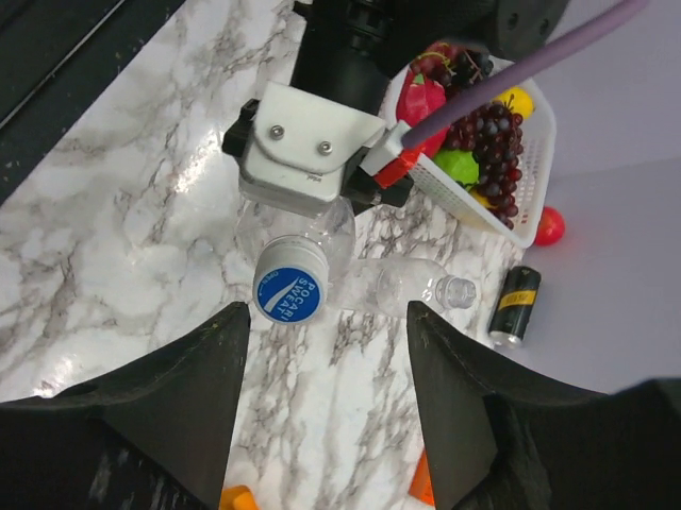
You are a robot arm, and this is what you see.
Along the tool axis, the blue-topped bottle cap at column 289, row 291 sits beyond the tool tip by 2.1 centimetres.
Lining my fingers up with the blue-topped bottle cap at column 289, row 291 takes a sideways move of 1.6 centimetres left.
